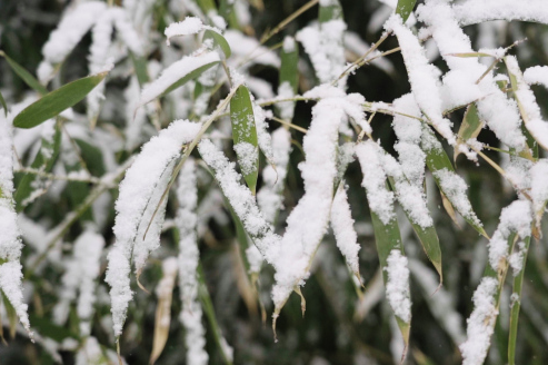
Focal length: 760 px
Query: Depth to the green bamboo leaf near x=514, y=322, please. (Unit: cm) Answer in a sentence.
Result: The green bamboo leaf near x=514, y=322 has a depth from the camera of 39.9 cm.
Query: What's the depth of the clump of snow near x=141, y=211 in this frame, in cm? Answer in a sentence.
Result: The distance between the lens and the clump of snow near x=141, y=211 is 36.7 cm.
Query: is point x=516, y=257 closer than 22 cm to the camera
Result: No
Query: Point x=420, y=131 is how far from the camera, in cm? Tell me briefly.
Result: The camera sees point x=420, y=131 at a depth of 40.6 cm.
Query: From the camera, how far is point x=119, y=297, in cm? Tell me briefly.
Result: From the lens, point x=119, y=297 is about 37.2 cm away.
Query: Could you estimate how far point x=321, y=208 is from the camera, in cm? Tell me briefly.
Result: In camera coordinates, point x=321, y=208 has a depth of 36.2 cm.
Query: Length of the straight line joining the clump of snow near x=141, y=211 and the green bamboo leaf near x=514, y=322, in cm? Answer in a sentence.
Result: Going straight from the clump of snow near x=141, y=211 to the green bamboo leaf near x=514, y=322 covers 20.1 cm.
